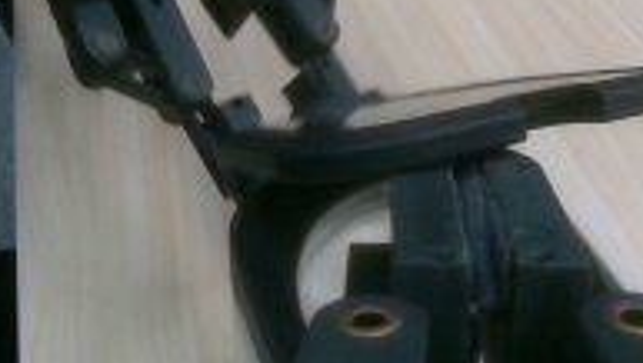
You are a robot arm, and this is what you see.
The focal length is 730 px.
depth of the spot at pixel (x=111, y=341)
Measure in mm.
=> About 222 millimetres.
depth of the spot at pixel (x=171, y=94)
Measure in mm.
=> About 181 millimetres.
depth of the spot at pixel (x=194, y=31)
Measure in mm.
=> About 323 millimetres.
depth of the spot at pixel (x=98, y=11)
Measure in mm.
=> About 179 millimetres.
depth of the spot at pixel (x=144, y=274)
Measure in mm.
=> About 238 millimetres.
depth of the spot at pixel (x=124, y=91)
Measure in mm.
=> About 183 millimetres.
